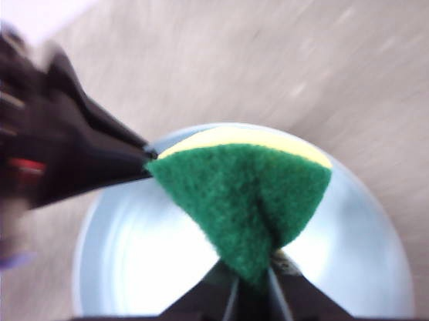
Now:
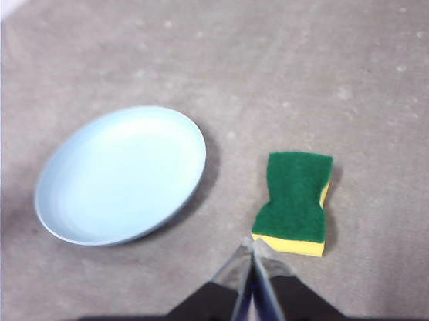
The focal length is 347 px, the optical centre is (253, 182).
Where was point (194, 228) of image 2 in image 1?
out of view
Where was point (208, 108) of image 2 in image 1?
[383, 176]
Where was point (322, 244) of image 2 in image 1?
out of view
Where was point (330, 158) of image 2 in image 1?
out of view
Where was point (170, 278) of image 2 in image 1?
out of view
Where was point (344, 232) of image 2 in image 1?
out of view
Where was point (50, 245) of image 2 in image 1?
out of view
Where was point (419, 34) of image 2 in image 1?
out of view
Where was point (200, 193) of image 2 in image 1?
out of view
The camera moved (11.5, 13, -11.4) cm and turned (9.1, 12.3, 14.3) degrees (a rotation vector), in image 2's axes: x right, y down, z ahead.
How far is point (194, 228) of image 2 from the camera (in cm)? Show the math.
Same point in image 1: out of view, so can't triangulate
Depth ~ 36.5 cm
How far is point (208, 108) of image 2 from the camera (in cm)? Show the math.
Same point in image 1: (383, 176)
Lens distortion: small
Without the rotation = (383, 176) rotated by (-9.1, -12.3, -14.3) degrees = (306, 208)
Shift in y = 208 - 108 = 100 px
Pixels from centre = 208 - 182 = 26 px
Depth = (focal length * move down - pixels from centre * move ahead) / shift = (347 * 13 - 26 * (-11.4)) / 100 = (4511 - (-296.4)) / 100 = 4807.4 / 100 = 48.1 cm
